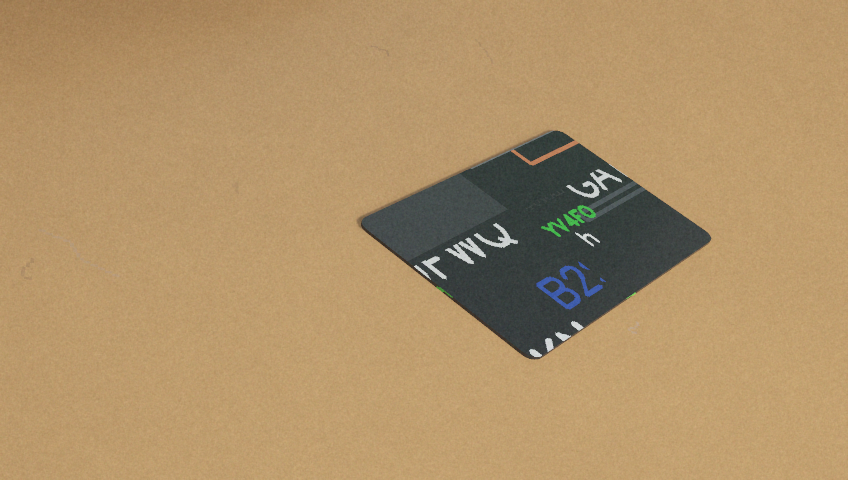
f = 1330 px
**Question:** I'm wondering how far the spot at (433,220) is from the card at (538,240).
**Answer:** about 2.7 centimetres

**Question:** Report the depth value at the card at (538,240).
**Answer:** about 32.4 centimetres

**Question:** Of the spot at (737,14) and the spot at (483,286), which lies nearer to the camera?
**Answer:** the spot at (483,286)

